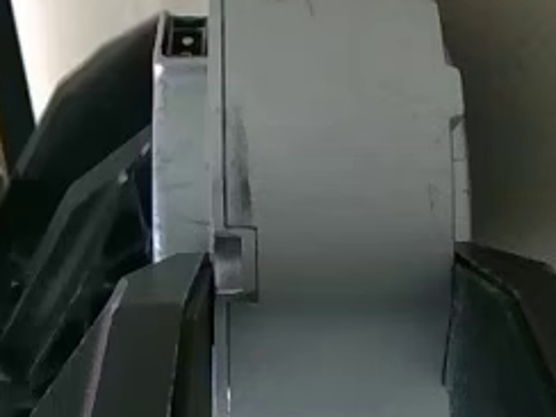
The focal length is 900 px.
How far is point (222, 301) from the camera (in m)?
0.093
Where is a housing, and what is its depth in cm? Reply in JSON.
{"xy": [333, 137], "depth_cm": 9.3}
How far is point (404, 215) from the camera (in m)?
0.091
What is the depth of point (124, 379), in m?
0.072
